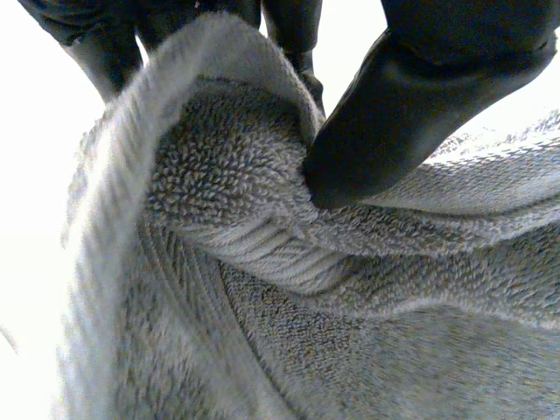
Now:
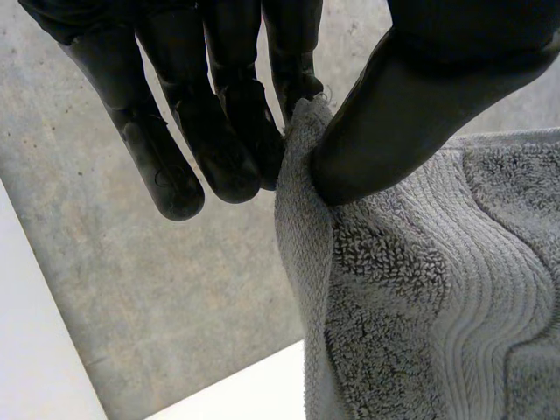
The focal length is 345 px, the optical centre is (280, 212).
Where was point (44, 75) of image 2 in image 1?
out of view
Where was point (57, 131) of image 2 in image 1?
out of view
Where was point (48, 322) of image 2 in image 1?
out of view
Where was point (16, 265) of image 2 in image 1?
out of view
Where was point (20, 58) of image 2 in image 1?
out of view
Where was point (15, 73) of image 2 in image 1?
out of view
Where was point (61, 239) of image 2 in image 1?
out of view
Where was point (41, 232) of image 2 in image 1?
out of view
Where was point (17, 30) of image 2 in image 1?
out of view
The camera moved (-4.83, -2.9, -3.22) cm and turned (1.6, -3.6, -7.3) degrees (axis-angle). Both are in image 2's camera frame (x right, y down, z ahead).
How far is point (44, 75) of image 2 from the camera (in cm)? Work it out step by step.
Same point in image 1: out of view, so can't triangulate
Depth by eye ≈ 62.6 cm
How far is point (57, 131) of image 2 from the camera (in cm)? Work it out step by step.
Same point in image 1: out of view, so can't triangulate
Depth by eye ≈ 62.6 cm
